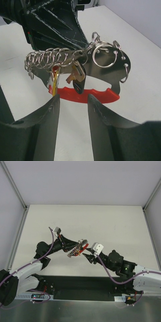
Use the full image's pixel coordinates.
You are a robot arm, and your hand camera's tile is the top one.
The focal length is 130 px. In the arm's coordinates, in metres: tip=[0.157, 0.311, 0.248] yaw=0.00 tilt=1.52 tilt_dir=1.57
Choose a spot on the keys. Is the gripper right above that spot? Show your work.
Keys: at (77, 79)
Where the gripper would land: (62, 142)
Error right in the image ≈ 0.003 m
Error up in the image ≈ 0.020 m
Image right, in the arm's axes = (cos(yaw), sin(yaw)) = (cos(0.00), sin(0.00)) = (1.000, 0.000)
Image up, in the arm's axes = (-sin(yaw), cos(yaw)) = (0.000, 1.000)
Move = error right × image right + error up × image up = 0.003 × (1.000, 0.000) + 0.020 × (0.000, 1.000) = (0.003, 0.020) m
Target = tip + move = (0.157, 0.311) + (0.003, 0.020) = (0.160, 0.331) m
Length of the move = √(0.003² + 0.020²) = 0.02022 m
Lined up (within 0.02 m)? 0.02022 ≥ 0.02, so no
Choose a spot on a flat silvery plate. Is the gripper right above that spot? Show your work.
Flat silvery plate: at (108, 72)
Where the gripper would land: (62, 142)
Error right in the image ≈ 0.034 m
Error up in the image ≈ 0.018 m
Image right, in the arm's axes = (cos(yaw), sin(yaw)) = (cos(0.00), sin(0.00)) = (1.000, 0.000)
Image up, in the arm's axes = (-sin(yaw), cos(yaw)) = (0.000, 1.000)
Move = error right × image right + error up × image up = 0.034 × (1.000, 0.000) + 0.018 × (0.000, 1.000) = (0.034, 0.018) m
Target = tip + move = (0.157, 0.311) + (0.034, 0.018) = (0.191, 0.329) m
Length of the move = √(0.034² + 0.018²) = 0.038 m
Lined up (within 0.02 m)? 0.038 ≥ 0.02, so no
